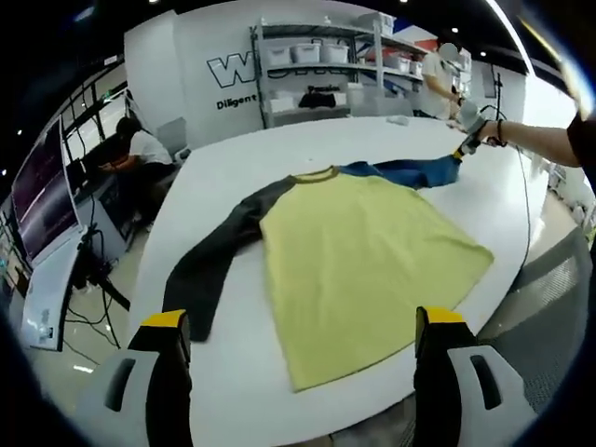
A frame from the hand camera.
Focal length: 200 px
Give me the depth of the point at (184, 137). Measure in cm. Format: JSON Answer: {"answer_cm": 162}
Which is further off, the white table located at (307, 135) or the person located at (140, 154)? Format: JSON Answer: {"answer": "person"}
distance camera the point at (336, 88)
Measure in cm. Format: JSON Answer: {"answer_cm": 247}
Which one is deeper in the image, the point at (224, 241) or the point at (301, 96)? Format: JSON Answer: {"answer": "point at (301, 96)"}
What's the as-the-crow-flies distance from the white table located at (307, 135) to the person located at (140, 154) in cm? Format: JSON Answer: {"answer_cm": 158}
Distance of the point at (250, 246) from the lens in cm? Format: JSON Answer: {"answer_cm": 33}
